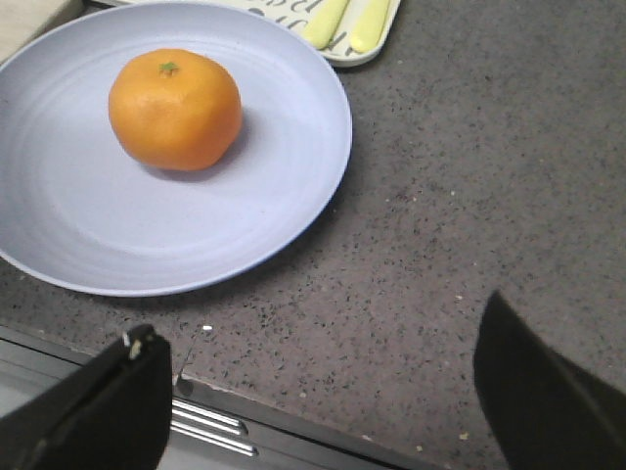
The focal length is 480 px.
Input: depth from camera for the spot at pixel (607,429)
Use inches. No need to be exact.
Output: 3 inches
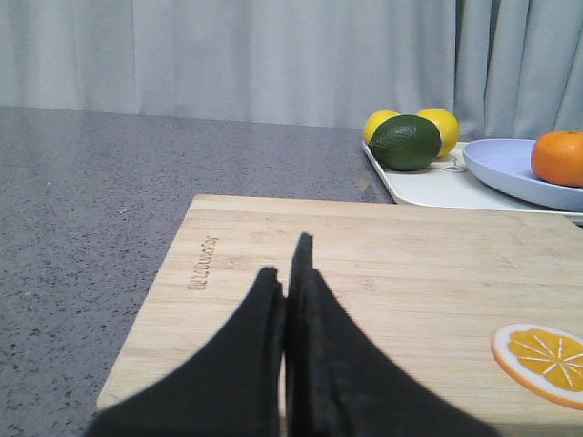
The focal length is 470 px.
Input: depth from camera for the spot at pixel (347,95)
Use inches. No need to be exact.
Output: 30 inches
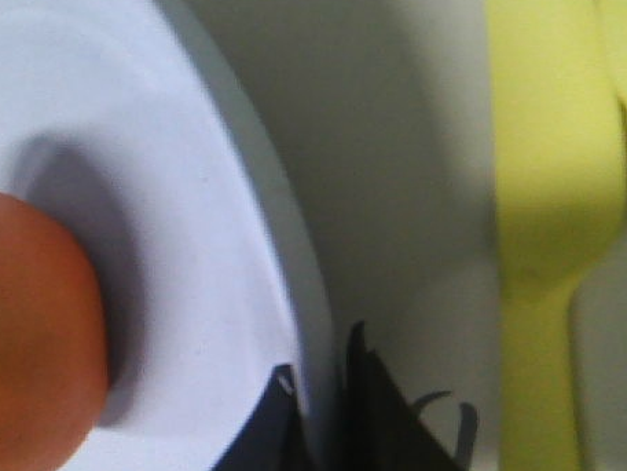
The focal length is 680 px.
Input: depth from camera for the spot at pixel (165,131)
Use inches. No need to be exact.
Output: 5 inches
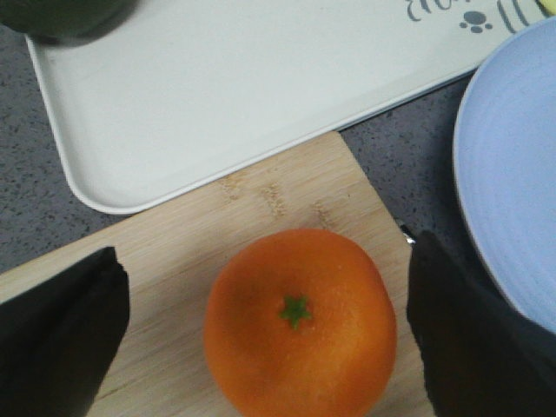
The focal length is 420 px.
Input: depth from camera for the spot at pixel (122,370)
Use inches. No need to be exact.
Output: 7 inches
